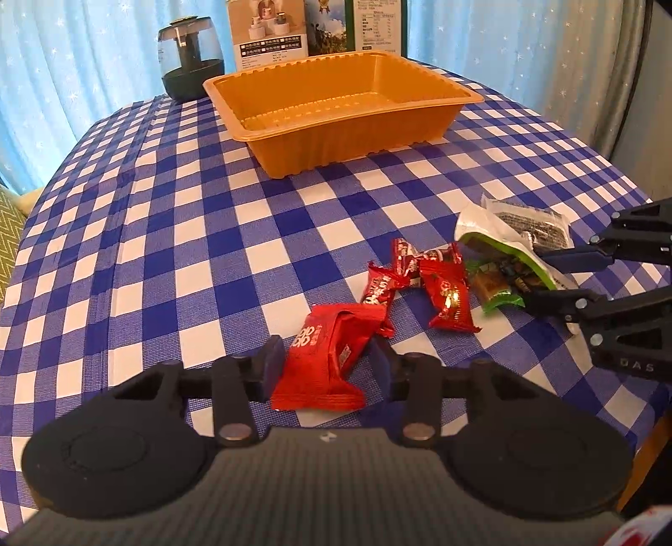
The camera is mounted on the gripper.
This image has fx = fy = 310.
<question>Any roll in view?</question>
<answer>no</answer>
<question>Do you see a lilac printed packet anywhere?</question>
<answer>no</answer>
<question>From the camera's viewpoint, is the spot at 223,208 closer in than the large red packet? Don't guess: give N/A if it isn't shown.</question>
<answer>no</answer>
